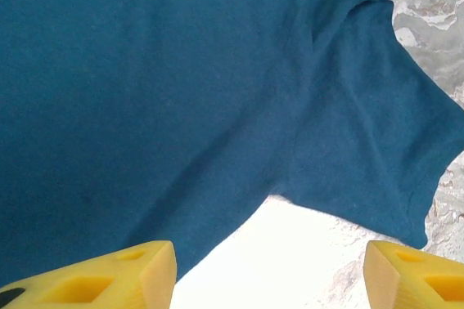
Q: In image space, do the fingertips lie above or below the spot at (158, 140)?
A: below
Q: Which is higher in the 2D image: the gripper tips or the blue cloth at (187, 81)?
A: the blue cloth at (187, 81)
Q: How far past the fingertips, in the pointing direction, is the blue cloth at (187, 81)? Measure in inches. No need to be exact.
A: 5 in
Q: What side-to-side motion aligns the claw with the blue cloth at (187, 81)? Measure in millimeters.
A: 48 mm left
